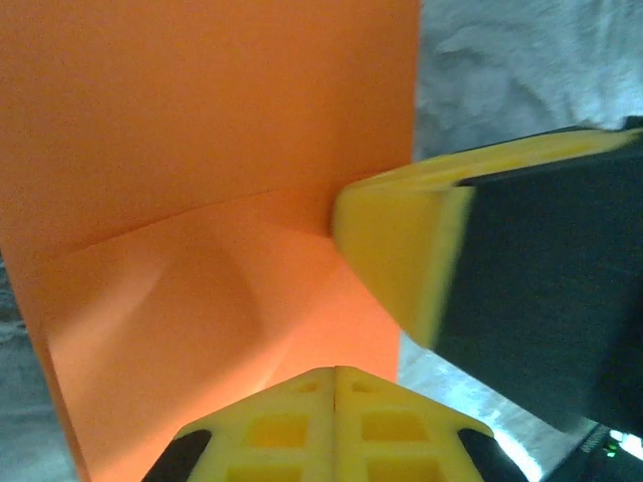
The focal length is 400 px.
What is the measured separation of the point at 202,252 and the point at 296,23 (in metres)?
0.054

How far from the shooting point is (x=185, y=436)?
0.202 ft

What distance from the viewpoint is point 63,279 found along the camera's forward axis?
0.236 ft

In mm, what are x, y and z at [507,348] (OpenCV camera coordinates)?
(35, 21, 76)

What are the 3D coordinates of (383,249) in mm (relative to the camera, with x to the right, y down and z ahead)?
(12, 2, 87)

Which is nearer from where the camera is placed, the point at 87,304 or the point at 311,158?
the point at 87,304

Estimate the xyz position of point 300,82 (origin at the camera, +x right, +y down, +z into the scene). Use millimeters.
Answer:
(-6, -36, 89)

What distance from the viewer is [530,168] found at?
2.67 inches

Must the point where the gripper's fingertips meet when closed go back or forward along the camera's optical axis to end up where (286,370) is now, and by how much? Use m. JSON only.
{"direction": "forward", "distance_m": 0.018}

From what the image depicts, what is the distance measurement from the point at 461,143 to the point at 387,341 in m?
0.071

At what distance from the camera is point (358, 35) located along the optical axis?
0.094m

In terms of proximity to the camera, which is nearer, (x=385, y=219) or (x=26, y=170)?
(x=26, y=170)

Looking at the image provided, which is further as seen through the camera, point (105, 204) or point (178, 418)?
point (178, 418)

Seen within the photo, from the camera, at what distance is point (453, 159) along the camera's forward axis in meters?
0.101

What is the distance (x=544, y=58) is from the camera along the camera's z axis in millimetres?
141

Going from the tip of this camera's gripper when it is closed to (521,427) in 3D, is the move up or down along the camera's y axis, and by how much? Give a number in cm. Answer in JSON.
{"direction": "down", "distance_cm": 7.9}

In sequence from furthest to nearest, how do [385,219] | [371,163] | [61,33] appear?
1. [371,163]
2. [385,219]
3. [61,33]

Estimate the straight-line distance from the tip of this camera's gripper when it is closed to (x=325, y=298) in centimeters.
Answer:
2.7

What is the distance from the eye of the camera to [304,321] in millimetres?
110

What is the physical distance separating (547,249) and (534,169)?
0.014 metres

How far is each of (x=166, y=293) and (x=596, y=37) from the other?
0.187 metres

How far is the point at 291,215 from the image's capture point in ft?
0.320

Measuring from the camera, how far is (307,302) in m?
0.109

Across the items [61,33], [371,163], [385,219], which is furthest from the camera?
[371,163]

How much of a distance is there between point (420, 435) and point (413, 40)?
0.095m

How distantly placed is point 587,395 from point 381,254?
0.048 m

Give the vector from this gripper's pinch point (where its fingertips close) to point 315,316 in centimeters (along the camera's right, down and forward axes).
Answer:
(-0.4, -1.4, 1.9)
